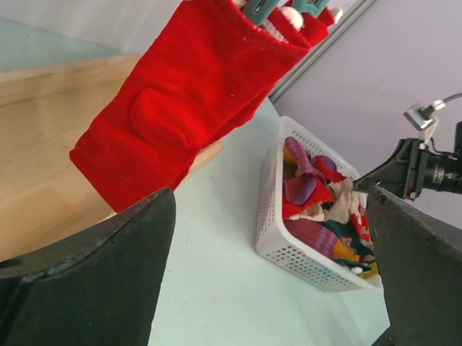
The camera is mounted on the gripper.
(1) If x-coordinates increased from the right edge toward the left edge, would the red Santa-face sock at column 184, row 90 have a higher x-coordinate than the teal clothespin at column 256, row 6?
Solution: yes
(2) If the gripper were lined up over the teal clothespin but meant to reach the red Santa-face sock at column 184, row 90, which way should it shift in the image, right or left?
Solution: left
